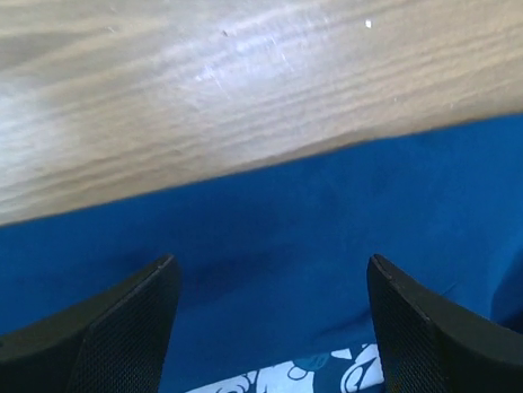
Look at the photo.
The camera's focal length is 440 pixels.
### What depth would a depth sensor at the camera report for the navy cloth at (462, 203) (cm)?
Around 20.9cm.

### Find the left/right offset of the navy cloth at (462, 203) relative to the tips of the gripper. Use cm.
Something like 8.9cm right.

